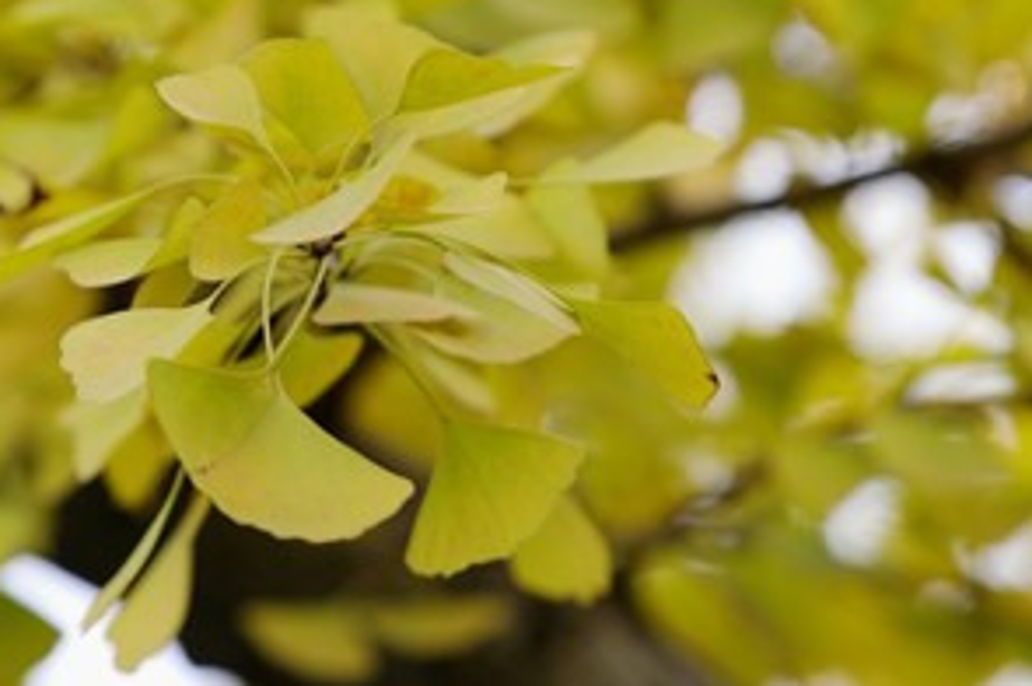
Query: Judging by the image, how wide do you think the cluster of ginkgo leaves is?
a: 16 cm
b: 30 cm
c: 8 cm
d: 57 cm
Result: a: 16 cm
Query: Any idea how far the ginkgo leaf at (267, 456) is from the cluster of ginkgo leaves at (355, 285)?
a: 35 cm
b: 18 cm
c: 5 cm
d: 9 cm
Result: c: 5 cm
